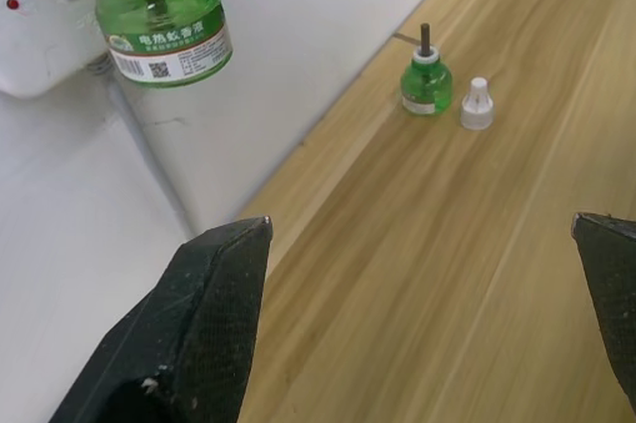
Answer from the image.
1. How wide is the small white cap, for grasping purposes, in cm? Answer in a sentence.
Side to side, the width of the small white cap is about 3 cm.
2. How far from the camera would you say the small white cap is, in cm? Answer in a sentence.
The distance between the lens and the small white cap is 41 cm.
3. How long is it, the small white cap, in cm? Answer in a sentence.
The overall length of the small white cap works out to 4 cm.
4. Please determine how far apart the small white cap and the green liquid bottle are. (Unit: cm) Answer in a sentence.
From the small white cap to the green liquid bottle it is 28 cm.
